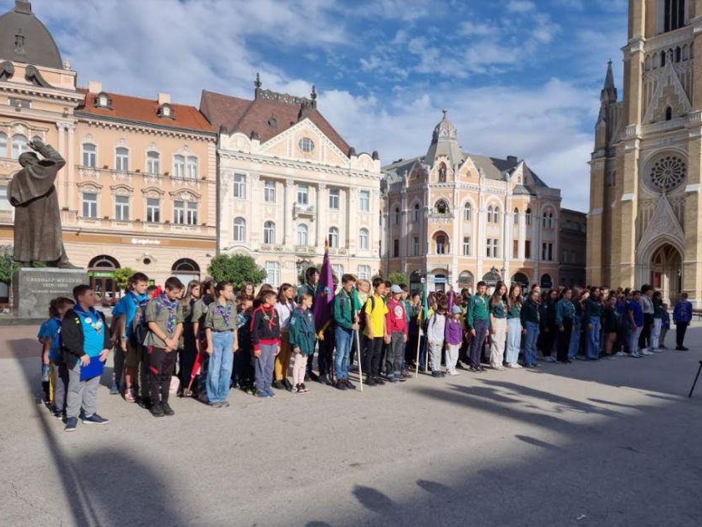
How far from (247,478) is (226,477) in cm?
22

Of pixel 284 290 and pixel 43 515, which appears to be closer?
pixel 43 515

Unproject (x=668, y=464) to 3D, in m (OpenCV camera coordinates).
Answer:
(3.34, 2.11, 5.57)

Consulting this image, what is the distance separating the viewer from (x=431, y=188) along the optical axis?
56.1 metres

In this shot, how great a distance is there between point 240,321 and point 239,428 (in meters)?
2.66

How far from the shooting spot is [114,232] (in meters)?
38.6

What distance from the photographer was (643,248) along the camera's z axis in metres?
47.4

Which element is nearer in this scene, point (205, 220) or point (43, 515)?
point (43, 515)

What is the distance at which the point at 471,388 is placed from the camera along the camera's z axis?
31.2ft

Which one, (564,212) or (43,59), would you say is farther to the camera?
(564,212)

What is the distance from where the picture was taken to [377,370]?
1017 centimetres

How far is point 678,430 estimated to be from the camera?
6902mm

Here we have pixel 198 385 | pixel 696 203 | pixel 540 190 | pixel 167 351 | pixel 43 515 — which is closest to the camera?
pixel 43 515

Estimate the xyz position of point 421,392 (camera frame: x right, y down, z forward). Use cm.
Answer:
(121, 221, 911)

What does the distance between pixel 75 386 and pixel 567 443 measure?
5.97m

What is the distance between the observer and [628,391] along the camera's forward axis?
951 centimetres

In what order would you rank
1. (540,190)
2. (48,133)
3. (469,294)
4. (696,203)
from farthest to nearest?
(540,190) → (696,203) → (48,133) → (469,294)

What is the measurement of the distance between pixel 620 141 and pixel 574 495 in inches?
2050

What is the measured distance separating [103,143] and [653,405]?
129ft

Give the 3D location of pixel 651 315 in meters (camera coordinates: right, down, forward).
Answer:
(8.90, 1.55, 15.69)

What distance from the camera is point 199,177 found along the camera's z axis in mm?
41853

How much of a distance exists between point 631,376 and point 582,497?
746cm

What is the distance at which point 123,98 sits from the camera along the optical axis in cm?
4233
